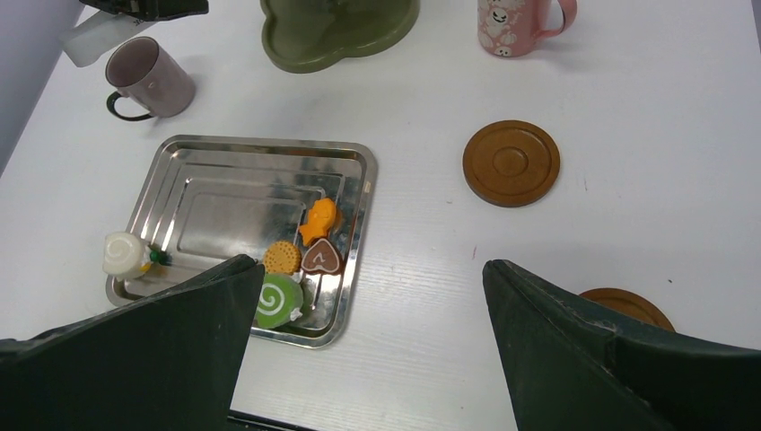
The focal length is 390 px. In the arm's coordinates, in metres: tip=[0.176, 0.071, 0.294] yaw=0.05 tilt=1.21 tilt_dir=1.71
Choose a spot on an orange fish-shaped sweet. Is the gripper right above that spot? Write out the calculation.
Orange fish-shaped sweet: at (320, 217)
Where the gripper would land: (437, 314)
Offset right in the image ≈ -0.134 m
Offset up in the image ≈ 0.116 m
Image right, in the arm's axes = (cos(yaw), sin(yaw)) = (cos(0.05), sin(0.05)) = (0.999, 0.050)
Image up, in the arm's axes = (-sin(yaw), cos(yaw)) = (-0.050, 0.999)
Move = offset right × image right + offset up × image up = -0.134 × (0.999, 0.050) + 0.116 × (-0.050, 0.999) = (-0.140, 0.109) m
Goal = tip + move = (0.176, 0.071) + (-0.140, 0.109) = (0.036, 0.180) m
Distance to move = √((-0.140)² + 0.109²) = 0.177 m
Lined up (within 0.02 m)? 0.177 ≥ 0.02, so no
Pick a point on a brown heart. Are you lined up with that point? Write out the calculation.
Brown heart: at (320, 262)
Where the gripper would land: (437, 314)
Offset right in the image ≈ -0.134 m
Offset up in the image ≈ 0.062 m
Image right, in the arm's axes = (cos(yaw), sin(yaw)) = (cos(0.05), sin(0.05)) = (0.999, 0.050)
Image up, in the arm's axes = (-sin(yaw), cos(yaw)) = (-0.050, 0.999)
Move = offset right × image right + offset up × image up = -0.134 × (0.999, 0.050) + 0.062 × (-0.050, 0.999) = (-0.137, 0.055) m
Goal = tip + move = (0.176, 0.071) + (-0.137, 0.055) = (0.039, 0.126) m
Distance to move = √((-0.137)² + 0.055²) = 0.148 m
Lined up (within 0.02 m)? 0.148 ≥ 0.02, so no
